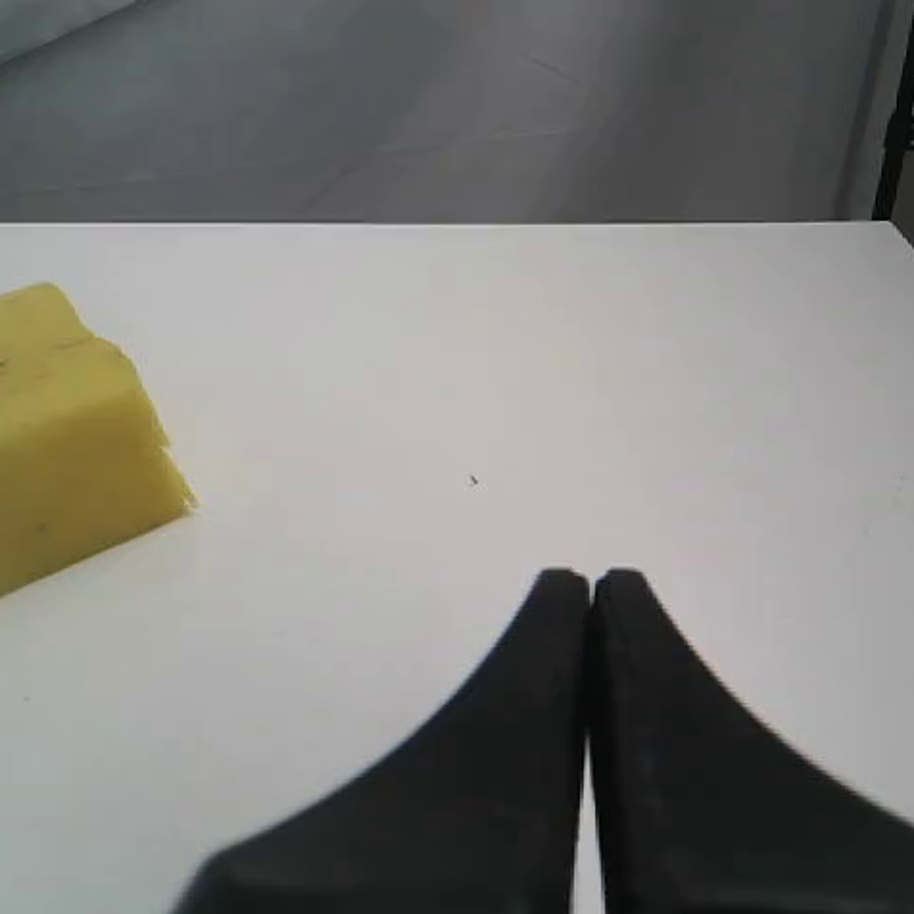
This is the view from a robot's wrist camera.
* **the sponge at <70, 471> ahead of fingertips along the approach axis:** 236 mm.
* **the sponge at <70, 471> L-R distance from jaws:** Left by 192 mm.
